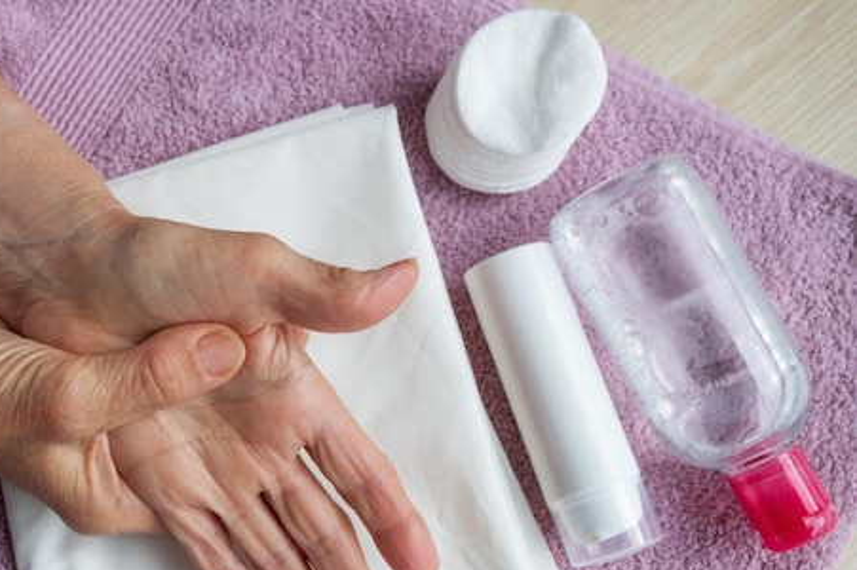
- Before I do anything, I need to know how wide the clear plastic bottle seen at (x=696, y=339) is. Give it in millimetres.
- 52 mm
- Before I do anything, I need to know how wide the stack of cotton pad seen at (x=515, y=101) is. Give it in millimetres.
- 65 mm
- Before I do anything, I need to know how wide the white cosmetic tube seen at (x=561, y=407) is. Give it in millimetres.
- 29 mm
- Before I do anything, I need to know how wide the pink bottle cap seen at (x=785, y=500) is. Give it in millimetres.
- 26 mm
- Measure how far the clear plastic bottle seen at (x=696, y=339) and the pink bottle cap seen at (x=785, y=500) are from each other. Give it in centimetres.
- 5.9 cm
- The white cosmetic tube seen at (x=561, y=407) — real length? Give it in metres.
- 0.103 m
